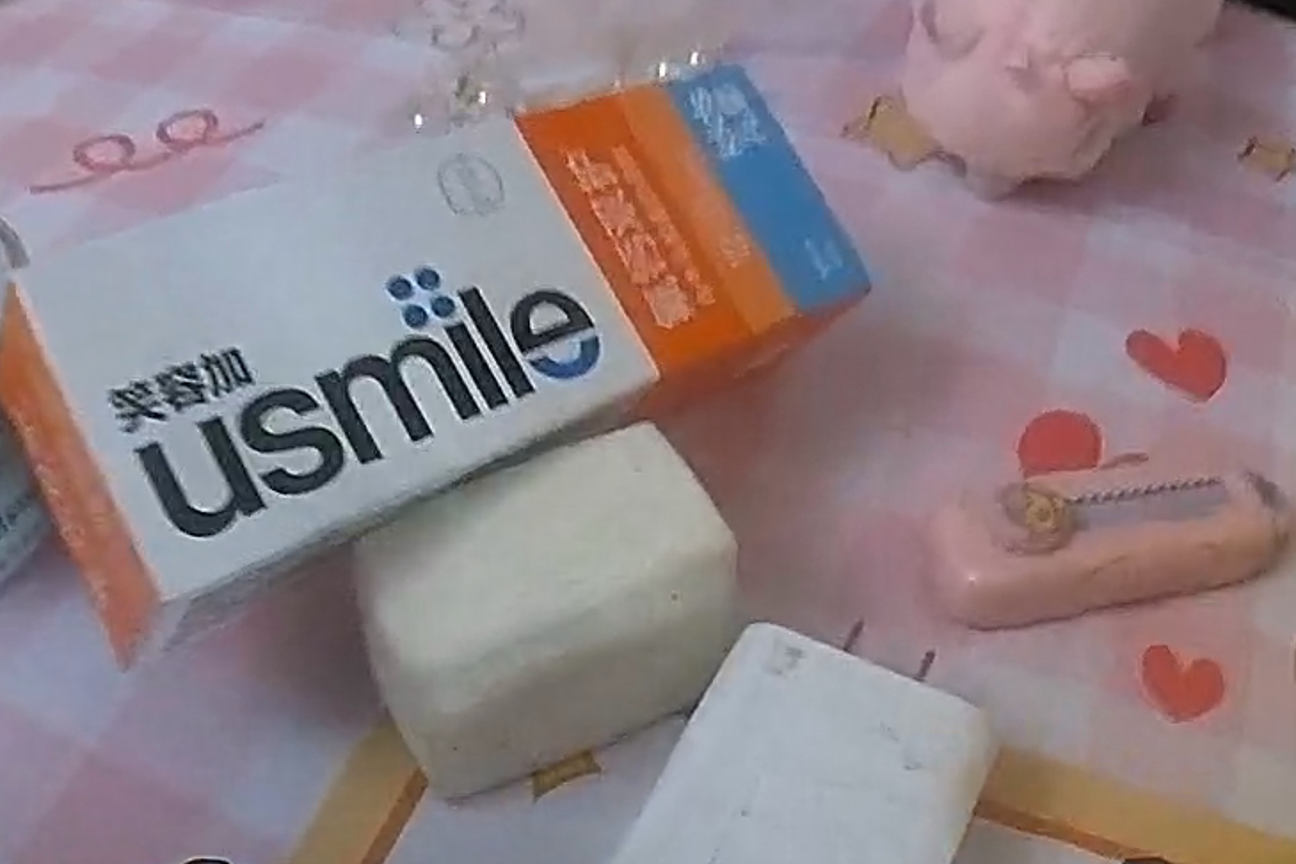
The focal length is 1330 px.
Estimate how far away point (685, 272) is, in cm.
22.5
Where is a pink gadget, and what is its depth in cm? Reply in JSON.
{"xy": [1044, 548], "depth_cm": 23.0}
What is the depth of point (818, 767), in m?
0.19
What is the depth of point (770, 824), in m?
0.18
